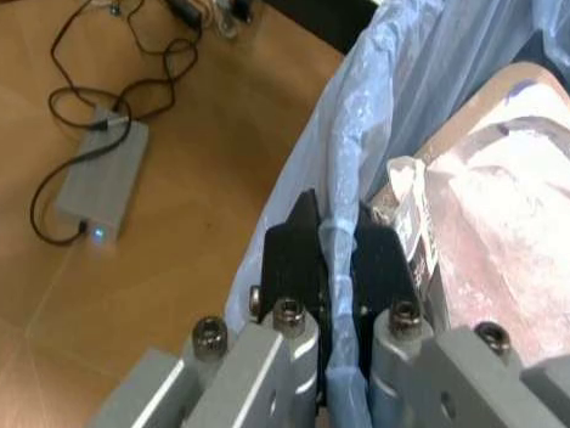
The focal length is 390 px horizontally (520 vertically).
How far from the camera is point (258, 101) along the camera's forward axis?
1.307 m

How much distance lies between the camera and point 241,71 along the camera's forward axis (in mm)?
1336

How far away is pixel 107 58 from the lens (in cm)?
114.7

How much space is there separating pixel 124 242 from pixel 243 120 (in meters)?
0.480

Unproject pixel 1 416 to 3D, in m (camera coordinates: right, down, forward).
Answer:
(-0.516, 0.277, 0.722)

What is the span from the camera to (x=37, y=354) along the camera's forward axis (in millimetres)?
782

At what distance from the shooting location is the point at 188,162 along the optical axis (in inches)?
43.53

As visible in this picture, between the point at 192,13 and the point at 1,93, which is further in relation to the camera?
the point at 192,13

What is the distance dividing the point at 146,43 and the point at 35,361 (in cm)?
76.8

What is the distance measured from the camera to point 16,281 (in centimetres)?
82.1

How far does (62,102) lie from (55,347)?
0.493m

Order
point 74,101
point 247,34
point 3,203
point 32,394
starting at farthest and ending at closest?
point 247,34
point 74,101
point 3,203
point 32,394

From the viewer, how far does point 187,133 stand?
45.16 inches

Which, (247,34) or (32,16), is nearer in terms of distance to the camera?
(32,16)

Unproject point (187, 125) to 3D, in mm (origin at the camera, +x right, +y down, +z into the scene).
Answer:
(-283, -193, 1156)

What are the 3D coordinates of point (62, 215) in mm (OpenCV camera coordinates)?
(-510, 3, 910)

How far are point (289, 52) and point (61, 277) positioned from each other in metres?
0.976

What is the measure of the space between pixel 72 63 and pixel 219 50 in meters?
0.453

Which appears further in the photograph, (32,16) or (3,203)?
(32,16)

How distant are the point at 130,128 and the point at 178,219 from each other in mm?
217

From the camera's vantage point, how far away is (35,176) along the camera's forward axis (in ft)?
3.038

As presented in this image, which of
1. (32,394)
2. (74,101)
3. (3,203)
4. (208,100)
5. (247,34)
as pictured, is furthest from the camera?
(247,34)

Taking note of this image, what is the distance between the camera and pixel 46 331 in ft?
2.642
